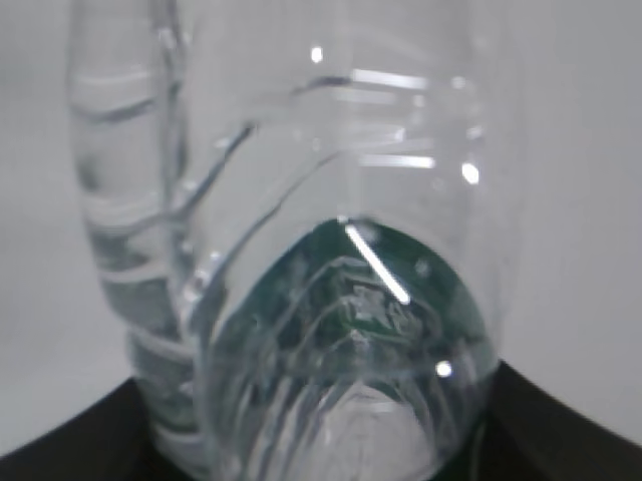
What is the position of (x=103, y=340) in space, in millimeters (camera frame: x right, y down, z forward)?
(-131, 71, 296)

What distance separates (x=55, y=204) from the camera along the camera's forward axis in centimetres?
25.4

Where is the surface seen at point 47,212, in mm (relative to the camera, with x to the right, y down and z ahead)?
(-139, -5, 250)

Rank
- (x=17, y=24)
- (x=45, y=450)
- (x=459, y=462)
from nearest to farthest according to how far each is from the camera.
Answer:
1. (x=45, y=450)
2. (x=459, y=462)
3. (x=17, y=24)

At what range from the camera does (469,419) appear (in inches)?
3.29

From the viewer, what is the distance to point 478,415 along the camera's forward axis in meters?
0.080

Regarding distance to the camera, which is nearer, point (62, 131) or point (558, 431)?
point (558, 431)

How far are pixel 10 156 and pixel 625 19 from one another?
1.395 ft

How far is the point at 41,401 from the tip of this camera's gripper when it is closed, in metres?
0.209

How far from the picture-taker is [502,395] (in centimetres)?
8.0

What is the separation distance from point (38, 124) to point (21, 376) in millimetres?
124

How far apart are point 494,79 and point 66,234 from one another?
30.0cm

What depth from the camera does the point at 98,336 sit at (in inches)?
11.50

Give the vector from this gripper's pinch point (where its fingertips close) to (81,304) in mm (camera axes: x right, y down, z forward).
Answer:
(-134, 20, 156)

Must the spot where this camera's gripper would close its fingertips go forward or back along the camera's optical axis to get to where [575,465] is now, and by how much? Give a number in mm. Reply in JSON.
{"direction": "back", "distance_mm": 61}

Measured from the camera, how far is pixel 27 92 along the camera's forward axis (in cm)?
23.3

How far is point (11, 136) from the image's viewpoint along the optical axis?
0.745 feet

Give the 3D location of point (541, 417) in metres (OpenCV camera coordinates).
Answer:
(0.032, 0.029, 0.073)

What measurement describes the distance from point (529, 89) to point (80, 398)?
1.181 feet

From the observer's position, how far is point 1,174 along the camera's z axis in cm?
22.4

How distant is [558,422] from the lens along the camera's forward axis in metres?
0.072

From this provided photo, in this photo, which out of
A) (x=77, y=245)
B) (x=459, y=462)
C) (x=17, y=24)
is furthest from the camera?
(x=77, y=245)

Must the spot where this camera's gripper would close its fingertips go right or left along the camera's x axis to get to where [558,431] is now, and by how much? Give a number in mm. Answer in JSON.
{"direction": "right", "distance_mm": 34}

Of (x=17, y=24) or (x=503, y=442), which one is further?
(x=17, y=24)

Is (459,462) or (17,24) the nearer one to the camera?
(459,462)

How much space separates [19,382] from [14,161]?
0.352ft
